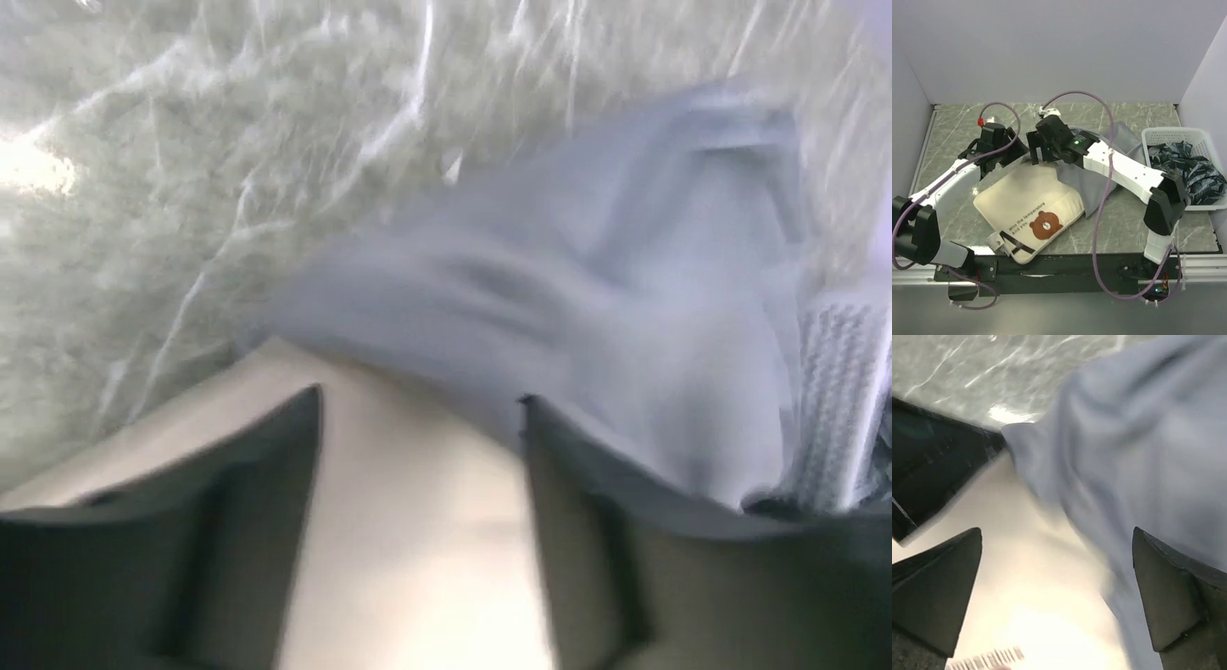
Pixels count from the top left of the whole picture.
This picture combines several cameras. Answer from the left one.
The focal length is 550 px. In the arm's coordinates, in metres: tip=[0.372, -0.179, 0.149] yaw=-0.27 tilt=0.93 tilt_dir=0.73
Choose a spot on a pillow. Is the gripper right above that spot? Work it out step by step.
Pillow: at (418, 545)
Where the gripper would land: (266, 341)
Error right in the picture ≈ 0.037 m
Error up in the picture ≈ -0.079 m
Picture right, in the arm's axes = (cos(yaw), sin(yaw)) = (cos(-0.27), sin(-0.27)) = (0.964, -0.267)
Picture up, in the arm's axes = (-sin(yaw), cos(yaw)) = (0.267, 0.964)
Move = error right × picture right + error up × picture up = 0.037 × (0.964, -0.267) + (-0.079) × (0.267, 0.964) = (0.015, -0.086) m
New position = tip + move = (0.372, -0.179) + (0.015, -0.086) = (0.387, -0.265) m
Length of the move = √(0.015² + (-0.086)²) = 0.087 m
Lined up (within 0.02 m)? 0.087 ≥ 0.02, so no
